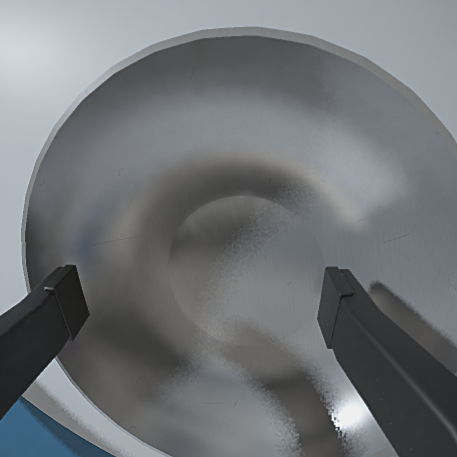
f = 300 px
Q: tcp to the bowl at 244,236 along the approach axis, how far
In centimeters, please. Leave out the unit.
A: 2.5
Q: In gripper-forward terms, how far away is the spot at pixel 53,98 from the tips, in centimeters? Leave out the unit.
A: 6.5
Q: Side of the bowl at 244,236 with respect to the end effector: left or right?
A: right
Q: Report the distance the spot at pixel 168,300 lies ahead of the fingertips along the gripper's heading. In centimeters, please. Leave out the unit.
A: 2.7
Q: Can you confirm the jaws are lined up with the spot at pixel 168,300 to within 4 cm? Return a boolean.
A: true
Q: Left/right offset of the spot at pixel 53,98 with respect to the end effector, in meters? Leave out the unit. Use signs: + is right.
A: -0.092
